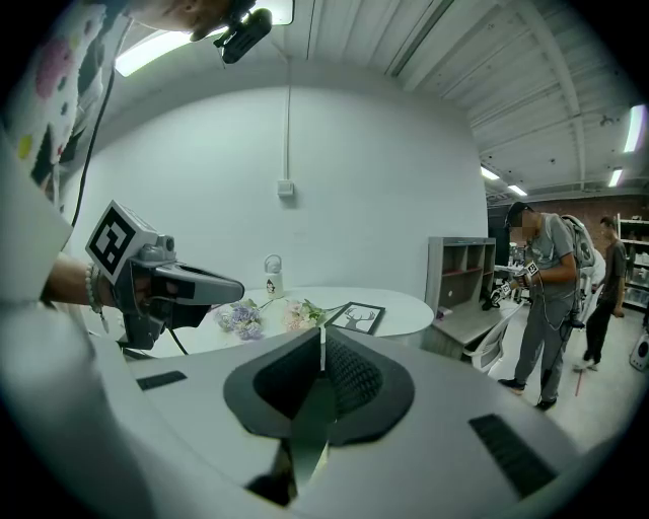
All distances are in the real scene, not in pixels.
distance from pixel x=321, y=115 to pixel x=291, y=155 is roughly 374 millimetres
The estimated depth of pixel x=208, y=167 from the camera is 715 millimetres.
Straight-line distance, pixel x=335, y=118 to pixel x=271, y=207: 732 millimetres.
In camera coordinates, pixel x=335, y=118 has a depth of 801 millimetres.
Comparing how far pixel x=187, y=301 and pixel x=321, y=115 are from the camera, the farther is pixel x=321, y=115.
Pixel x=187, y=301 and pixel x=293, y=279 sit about 750 millimetres from each other.
